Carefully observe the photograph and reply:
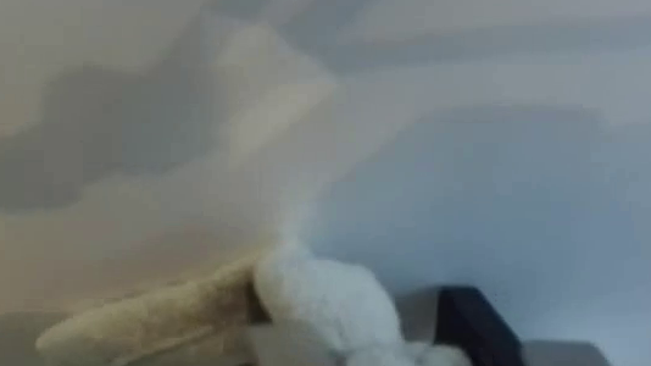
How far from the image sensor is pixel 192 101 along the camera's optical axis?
0.14m

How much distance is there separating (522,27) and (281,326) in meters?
0.06

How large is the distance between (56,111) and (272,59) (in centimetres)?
3.5

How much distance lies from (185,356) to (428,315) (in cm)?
4.7

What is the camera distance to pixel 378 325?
148mm

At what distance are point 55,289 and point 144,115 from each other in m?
0.05

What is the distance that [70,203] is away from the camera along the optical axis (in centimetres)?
15.2

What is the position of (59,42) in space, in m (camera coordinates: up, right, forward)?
(0.021, -0.039, 0.127)

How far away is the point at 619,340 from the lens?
17.9cm

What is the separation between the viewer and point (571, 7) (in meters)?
0.13

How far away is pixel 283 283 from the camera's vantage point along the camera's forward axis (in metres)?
0.15

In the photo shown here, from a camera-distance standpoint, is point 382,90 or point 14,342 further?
point 14,342

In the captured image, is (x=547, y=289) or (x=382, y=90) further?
(x=547, y=289)

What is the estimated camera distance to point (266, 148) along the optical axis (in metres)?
0.14

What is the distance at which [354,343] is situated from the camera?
0.14 metres

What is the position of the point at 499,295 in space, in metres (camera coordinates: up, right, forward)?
(-0.021, 0.031, 0.170)

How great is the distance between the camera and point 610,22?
12.7 centimetres

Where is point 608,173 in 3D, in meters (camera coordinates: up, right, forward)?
(0.001, 0.044, 0.148)

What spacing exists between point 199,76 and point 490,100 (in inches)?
1.70
